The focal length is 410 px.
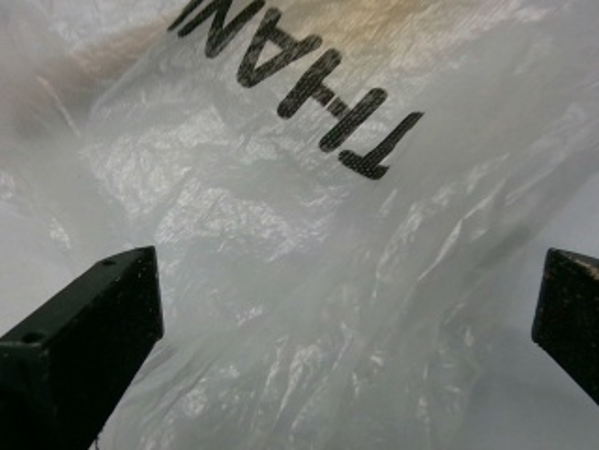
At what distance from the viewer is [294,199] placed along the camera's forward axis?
13.0 centimetres

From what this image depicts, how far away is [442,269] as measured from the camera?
0.108m

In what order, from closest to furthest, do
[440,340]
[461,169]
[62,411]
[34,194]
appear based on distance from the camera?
[62,411] → [440,340] → [461,169] → [34,194]

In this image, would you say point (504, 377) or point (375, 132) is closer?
point (504, 377)

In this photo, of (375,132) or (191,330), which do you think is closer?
(191,330)

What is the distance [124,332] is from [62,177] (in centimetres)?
11.0

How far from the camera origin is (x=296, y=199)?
0.428 feet

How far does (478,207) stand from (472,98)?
47 mm

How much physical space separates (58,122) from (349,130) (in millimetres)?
122

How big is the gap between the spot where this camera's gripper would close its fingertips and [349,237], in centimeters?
0.9

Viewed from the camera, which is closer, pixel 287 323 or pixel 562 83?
pixel 287 323

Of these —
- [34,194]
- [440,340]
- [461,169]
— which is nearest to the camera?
[440,340]

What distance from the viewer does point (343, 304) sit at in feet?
0.342

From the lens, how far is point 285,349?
98 mm

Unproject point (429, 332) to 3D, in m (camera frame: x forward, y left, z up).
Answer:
(0.099, -0.032, -0.027)

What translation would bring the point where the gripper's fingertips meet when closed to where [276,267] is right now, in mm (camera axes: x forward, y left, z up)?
(5, 17, -3)

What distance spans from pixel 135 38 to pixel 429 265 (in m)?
0.164

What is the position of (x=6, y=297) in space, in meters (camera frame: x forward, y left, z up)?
(0.142, 0.102, -0.025)

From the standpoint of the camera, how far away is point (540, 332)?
87mm

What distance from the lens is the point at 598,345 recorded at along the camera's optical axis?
0.241ft

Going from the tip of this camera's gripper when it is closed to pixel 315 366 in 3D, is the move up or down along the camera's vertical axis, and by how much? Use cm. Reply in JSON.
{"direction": "down", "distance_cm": 2.5}

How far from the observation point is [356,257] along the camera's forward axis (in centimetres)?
11.4

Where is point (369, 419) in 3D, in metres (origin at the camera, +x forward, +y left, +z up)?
(0.092, -0.016, -0.044)

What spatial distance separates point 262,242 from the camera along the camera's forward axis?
123 millimetres

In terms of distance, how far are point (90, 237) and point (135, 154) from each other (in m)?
0.037

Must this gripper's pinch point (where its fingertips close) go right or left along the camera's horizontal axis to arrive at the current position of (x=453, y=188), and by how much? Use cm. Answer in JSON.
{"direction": "right", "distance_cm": 3.7}

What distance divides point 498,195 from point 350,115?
5.7cm
